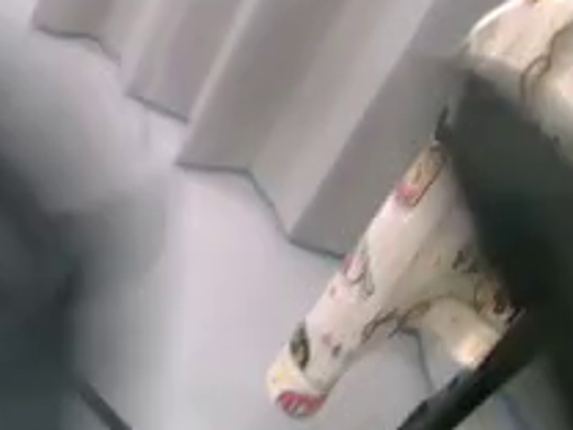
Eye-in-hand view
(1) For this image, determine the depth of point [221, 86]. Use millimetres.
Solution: 1515
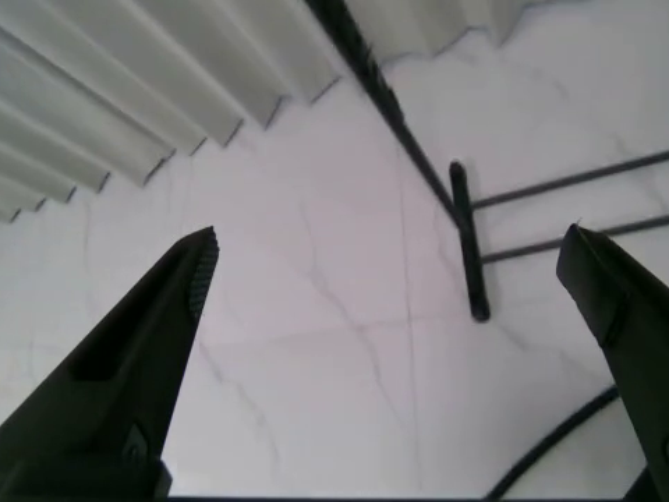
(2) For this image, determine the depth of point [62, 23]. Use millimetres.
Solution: 1199
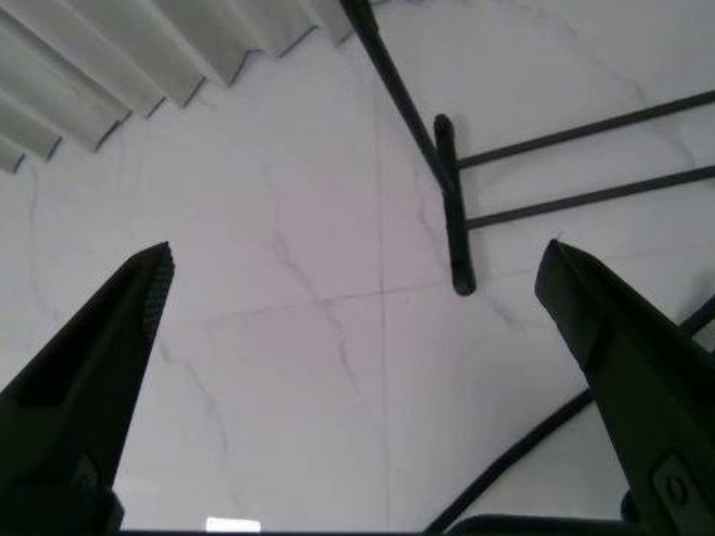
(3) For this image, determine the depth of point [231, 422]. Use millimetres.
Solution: 1036
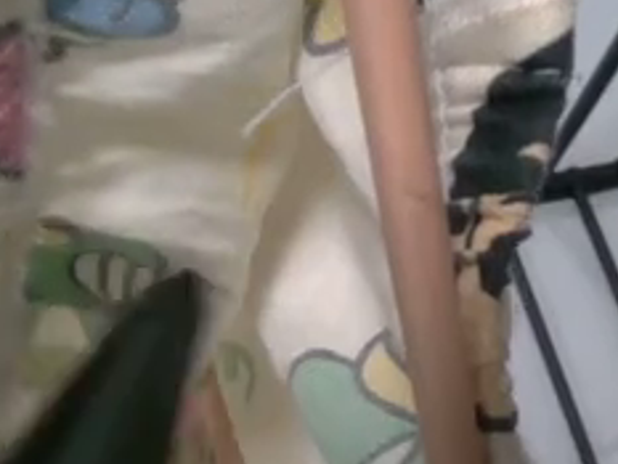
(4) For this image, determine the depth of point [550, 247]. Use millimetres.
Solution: 1242
